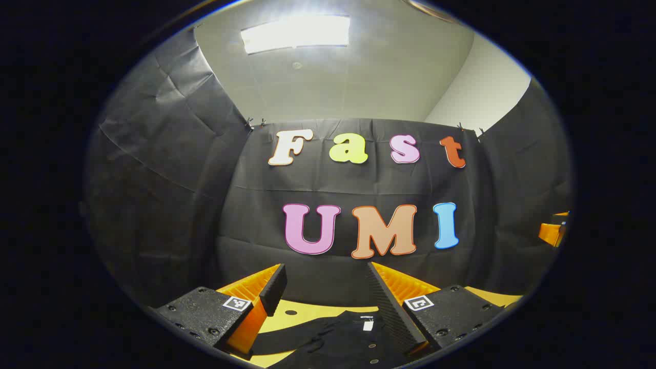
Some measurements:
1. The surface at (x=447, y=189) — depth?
70.5 cm
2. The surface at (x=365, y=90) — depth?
187.5 cm
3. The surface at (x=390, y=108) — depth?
212.6 cm
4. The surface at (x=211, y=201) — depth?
72.5 cm
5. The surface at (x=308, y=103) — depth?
211.2 cm
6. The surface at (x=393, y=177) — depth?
79.7 cm
